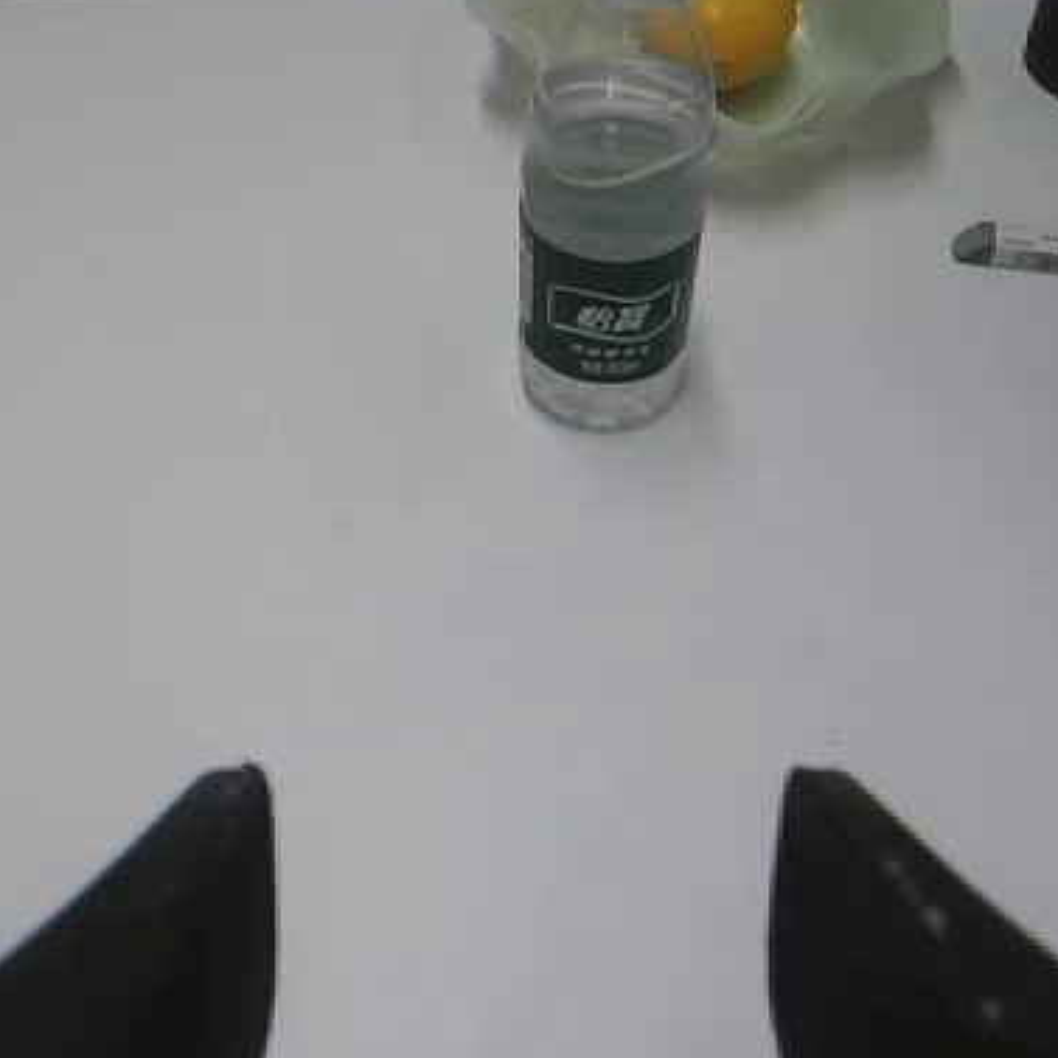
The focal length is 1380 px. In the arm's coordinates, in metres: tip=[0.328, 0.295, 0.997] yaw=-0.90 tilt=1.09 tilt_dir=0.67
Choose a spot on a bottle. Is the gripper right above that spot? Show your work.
Bottle: at (613, 237)
Where the gripper would land: below the image
Offset right in the image ≈ 0.033 m
Offset up in the image ≈ 0.281 m
Image right, in the arm's axes = (cos(yaw), sin(yaw)) = (cos(-0.90), sin(-0.90)) = (0.622, -0.783)
Image up, in the arm's axes = (-sin(yaw), cos(yaw)) = (0.783, 0.622)
Move = offset right × image right + offset up × image up = 0.033 × (0.622, -0.783) + 0.281 × (0.783, 0.622) = (0.241, 0.149) m
New position = tip + move = (0.328, 0.295) + (0.241, 0.149) = (0.569, 0.444) m
Distance to move = √(0.241² + 0.149²) = 0.283 m
Lined up (within 0.02 m)? 0.283 ≥ 0.02, so no
